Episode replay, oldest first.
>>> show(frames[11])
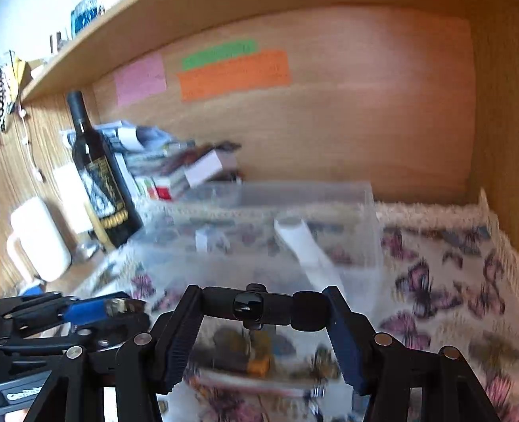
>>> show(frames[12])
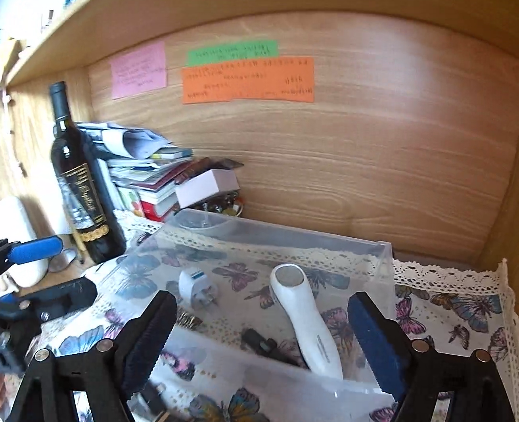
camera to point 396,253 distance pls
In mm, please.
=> 348 mm
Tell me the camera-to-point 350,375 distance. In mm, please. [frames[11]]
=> 65 mm
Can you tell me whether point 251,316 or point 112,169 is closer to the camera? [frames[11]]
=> Point 251,316
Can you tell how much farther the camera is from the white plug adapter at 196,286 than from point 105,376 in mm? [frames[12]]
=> 195 mm
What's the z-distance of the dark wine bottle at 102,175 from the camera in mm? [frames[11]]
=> 330 mm
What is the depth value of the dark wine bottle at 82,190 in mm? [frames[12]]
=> 273 mm
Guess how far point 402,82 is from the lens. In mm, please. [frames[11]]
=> 292 mm
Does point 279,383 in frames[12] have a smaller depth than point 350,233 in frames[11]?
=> Yes
